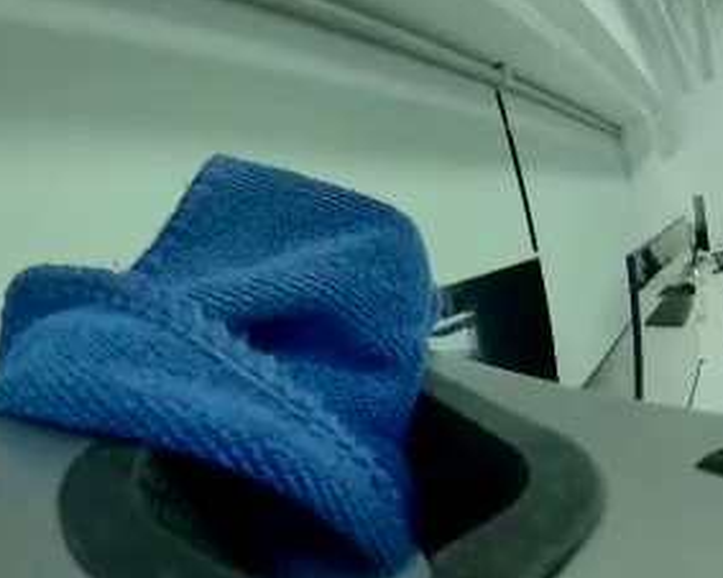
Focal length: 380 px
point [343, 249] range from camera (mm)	89
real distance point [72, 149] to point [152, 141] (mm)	107
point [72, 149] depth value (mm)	382
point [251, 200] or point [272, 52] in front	point [251, 200]
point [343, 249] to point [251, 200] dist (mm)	25
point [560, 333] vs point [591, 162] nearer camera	point [560, 333]
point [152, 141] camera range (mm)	449
